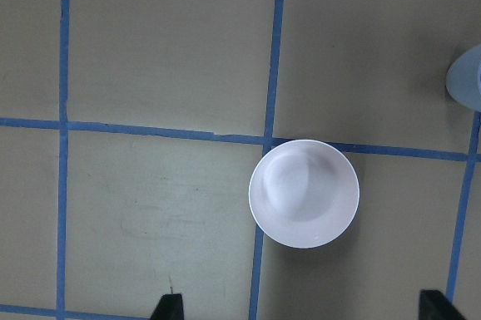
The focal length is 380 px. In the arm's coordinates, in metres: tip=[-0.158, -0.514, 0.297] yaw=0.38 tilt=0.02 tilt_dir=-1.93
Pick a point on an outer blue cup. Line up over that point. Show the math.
Outer blue cup: at (464, 79)
Spot straight below the gripper: (282, 180)
Offset right in the picture ≈ 0.177 m
Offset up in the picture ≈ 0.110 m
Picture right, in the arm's axes = (cos(yaw), sin(yaw)) = (cos(0.38), sin(0.38)) = (0.929, 0.371)
Picture up, in the arm's axes = (-sin(yaw), cos(yaw)) = (-0.371, 0.929)
Move = offset right * picture right + offset up * picture up = 0.177 * (0.929, 0.371) + 0.110 * (-0.371, 0.929) = (0.124, 0.168) m
Target = tip + move = (-0.158, -0.514) + (0.124, 0.168) = (-0.034, -0.346) m
Length of the move = sqrt(0.124^2 + 0.168^2) = 0.209 m
Lined up before the move (within 0.02 m)? 0.209 >= 0.02, so no
